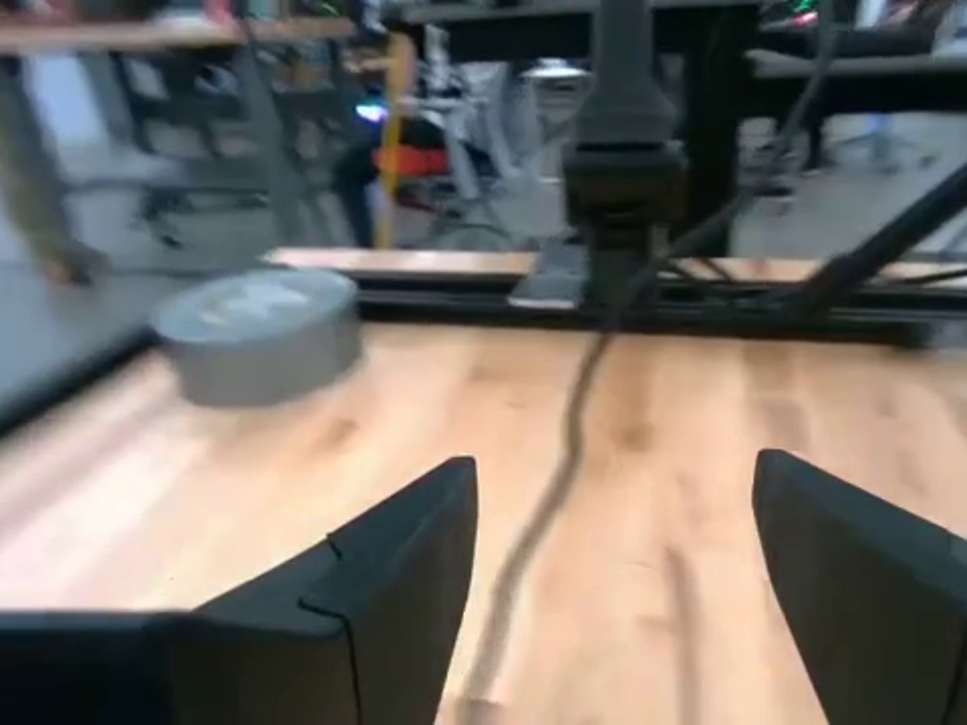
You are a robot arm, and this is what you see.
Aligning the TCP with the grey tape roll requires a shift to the left.
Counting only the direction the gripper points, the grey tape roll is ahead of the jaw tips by 12.4 in.
